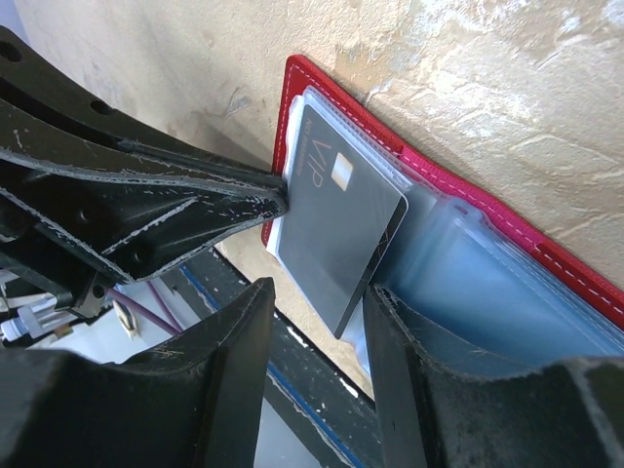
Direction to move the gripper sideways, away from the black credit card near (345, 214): left.
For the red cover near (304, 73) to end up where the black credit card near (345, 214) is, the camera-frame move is 1.4 cm to the right, 4.9 cm down and 0.3 cm forward.
